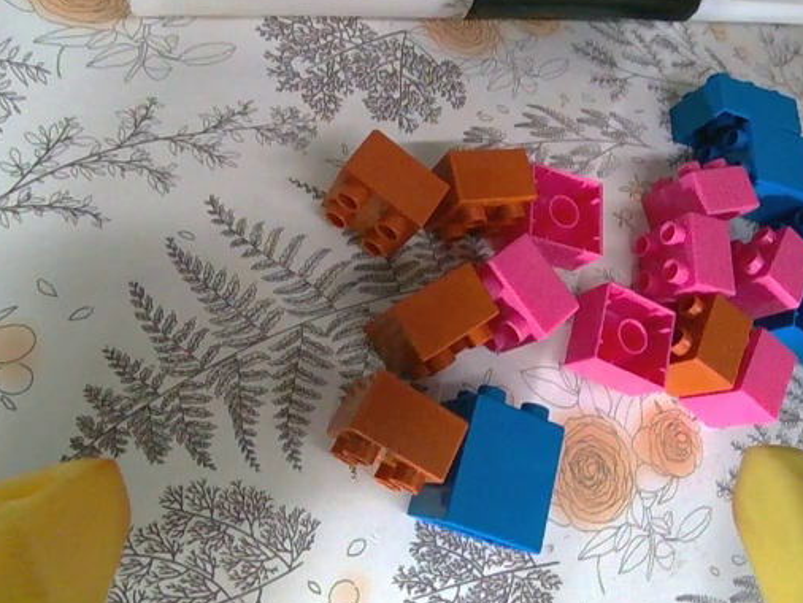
Q: With a barrier placed midway between the orange-brown brick at (386, 194) and the pink brick at (622, 332), which side of it in the image, right or left, would the arm reach to grab the orange-brown brick at (386, 194)?
A: Left
Q: Would the orange-brown brick at (386, 194) have to move leftward in the image to sit directly above or below the pink brick at (622, 332)?
A: No
